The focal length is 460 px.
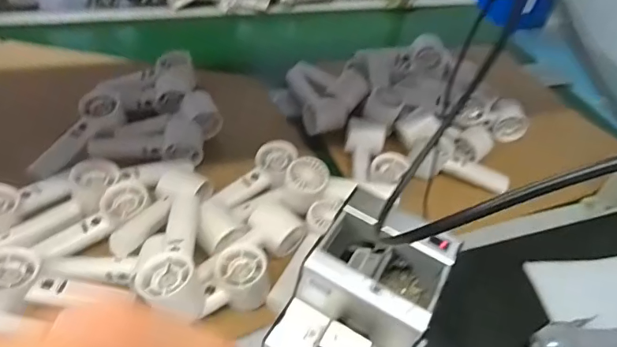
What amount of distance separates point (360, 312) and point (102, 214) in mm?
339

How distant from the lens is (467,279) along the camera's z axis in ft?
1.947

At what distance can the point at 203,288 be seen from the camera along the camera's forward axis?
1.654ft

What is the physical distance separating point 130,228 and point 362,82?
17.67 inches

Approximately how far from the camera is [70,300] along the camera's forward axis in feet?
1.603

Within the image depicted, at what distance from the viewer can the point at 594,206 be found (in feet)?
2.427

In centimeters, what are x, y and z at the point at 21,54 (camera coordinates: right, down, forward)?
(-51.8, -21.6, 82.9)

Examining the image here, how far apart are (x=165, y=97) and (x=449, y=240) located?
495 mm

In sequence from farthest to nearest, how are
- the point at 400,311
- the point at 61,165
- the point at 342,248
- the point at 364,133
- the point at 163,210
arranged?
the point at 364,133 → the point at 61,165 → the point at 163,210 → the point at 342,248 → the point at 400,311

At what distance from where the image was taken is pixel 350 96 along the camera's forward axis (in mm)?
770

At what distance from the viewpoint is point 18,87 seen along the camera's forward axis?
0.778 meters

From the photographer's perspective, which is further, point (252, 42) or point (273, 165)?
point (252, 42)

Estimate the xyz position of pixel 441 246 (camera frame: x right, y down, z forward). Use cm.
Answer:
(13.5, 7.4, 46.6)

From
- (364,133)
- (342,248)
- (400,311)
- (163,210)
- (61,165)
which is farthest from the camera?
(364,133)

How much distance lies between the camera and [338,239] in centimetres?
50.9

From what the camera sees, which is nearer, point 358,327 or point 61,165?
point 358,327

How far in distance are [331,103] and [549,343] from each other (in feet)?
1.508

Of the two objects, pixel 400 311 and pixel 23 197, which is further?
pixel 23 197

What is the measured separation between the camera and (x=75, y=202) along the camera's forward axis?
584 millimetres

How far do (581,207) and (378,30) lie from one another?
2.303 feet

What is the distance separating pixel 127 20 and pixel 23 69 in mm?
286

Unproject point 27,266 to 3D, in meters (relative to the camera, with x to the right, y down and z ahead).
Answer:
(-0.306, 0.102, 0.499)

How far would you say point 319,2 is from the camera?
1.146 meters
